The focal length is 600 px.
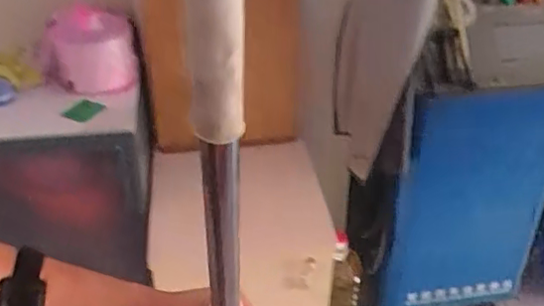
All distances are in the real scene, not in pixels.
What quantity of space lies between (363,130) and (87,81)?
0.61 m

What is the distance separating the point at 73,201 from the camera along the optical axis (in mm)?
1295

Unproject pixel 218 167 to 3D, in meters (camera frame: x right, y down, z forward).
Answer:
(-0.035, 0.010, 0.399)

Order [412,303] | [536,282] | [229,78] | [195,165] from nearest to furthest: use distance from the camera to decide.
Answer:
[229,78] → [195,165] → [412,303] → [536,282]

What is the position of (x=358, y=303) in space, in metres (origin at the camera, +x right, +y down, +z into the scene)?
(0.230, 0.397, 1.570)

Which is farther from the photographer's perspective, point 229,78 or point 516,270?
point 516,270

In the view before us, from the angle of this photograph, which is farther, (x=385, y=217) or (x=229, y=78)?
(x=385, y=217)

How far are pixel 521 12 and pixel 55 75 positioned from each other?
1.05 metres

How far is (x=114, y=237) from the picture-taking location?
50.98 inches

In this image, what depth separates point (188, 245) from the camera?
1.50m

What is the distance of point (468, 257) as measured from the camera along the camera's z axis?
1.53 metres

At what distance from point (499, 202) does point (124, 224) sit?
90.3cm

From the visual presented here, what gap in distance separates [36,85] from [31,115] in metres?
0.10

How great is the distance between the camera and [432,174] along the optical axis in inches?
55.65

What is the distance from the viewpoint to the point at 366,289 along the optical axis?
5.051 feet

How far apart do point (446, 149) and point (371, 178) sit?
18.6cm

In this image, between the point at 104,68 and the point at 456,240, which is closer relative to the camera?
the point at 104,68

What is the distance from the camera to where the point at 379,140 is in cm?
135.2

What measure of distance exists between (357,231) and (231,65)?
1.25m

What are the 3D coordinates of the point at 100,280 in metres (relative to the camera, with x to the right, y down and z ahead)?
(-0.151, 0.113, 0.534)

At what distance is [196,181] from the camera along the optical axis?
1.40 m

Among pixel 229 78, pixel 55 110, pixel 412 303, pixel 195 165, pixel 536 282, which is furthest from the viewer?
pixel 536 282

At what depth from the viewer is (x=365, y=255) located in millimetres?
1520
